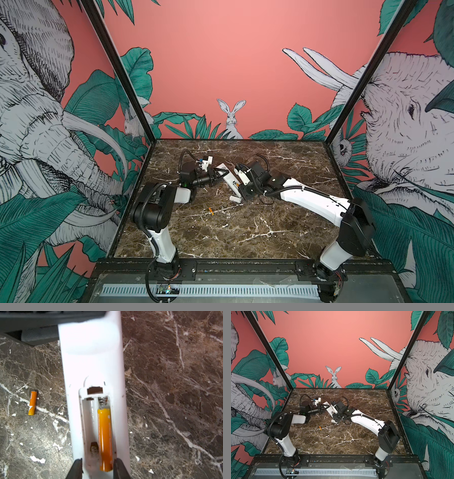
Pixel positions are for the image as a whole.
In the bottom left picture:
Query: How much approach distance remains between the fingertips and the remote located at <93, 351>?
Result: The remote located at <93, 351> is 3.8 cm ahead.
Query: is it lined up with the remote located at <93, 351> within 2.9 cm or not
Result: No.
